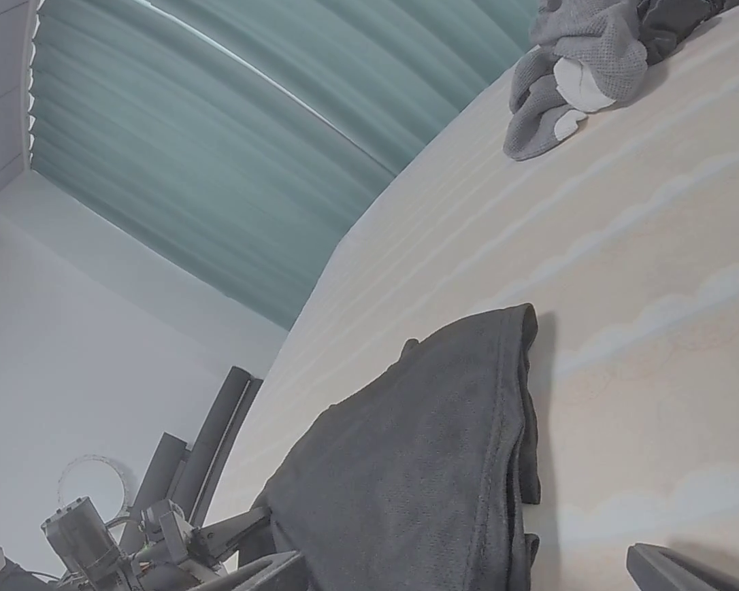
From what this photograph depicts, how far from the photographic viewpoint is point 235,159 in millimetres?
1910

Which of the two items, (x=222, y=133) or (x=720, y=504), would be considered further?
(x=222, y=133)

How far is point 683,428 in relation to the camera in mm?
78

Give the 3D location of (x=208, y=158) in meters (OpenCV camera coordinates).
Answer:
(-0.897, -0.770, 1.941)

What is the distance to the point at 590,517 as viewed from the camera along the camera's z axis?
88mm

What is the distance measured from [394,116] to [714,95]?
1.537 meters

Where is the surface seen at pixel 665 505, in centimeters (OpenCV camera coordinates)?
(8.7, 6.0, 6.8)

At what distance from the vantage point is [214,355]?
97.65 inches

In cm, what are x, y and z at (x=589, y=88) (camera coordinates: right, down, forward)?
(18.1, -19.8, 26.6)

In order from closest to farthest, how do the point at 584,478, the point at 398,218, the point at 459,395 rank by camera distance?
the point at 584,478 → the point at 459,395 → the point at 398,218

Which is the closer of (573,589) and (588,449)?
(573,589)

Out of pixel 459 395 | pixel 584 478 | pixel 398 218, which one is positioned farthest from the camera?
pixel 398 218

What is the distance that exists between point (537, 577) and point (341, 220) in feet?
6.549

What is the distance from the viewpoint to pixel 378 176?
176.6 centimetres

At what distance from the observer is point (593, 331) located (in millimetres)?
138

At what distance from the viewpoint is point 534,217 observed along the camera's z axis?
0.251m

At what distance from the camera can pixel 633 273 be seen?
0.137 m

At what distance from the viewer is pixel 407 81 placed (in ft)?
4.668

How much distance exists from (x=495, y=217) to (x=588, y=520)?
0.274 m

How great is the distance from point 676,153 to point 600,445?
0.581 feet

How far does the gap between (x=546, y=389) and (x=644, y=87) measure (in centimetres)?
28.4

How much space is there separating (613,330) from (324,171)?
1846mm

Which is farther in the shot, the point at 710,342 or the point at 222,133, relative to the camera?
the point at 222,133
